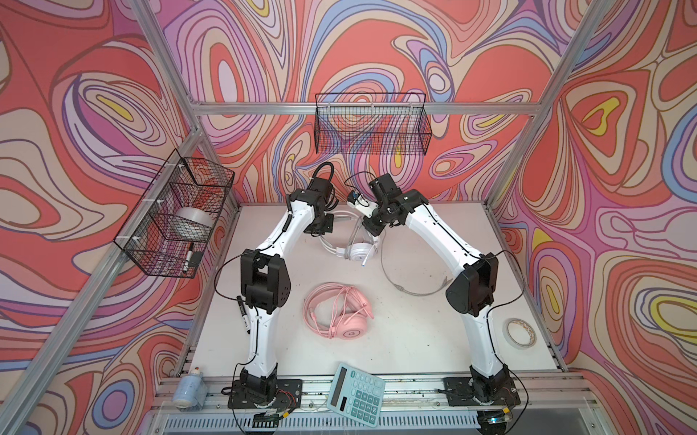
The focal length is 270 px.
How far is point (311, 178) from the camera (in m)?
0.793
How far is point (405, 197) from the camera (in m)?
0.654
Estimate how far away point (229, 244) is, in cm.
108.9
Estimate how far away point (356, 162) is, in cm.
112.8
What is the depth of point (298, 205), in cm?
66.8
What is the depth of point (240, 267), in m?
0.561
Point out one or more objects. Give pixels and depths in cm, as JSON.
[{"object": "pink headphones", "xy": [356, 311], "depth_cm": 77.4}, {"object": "grey tape roll", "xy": [192, 223], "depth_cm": 71.2}]
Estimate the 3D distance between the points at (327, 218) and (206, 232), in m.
0.356
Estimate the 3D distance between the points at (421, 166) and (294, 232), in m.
0.745
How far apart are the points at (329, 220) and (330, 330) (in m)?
0.341
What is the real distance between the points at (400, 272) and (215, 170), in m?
0.735
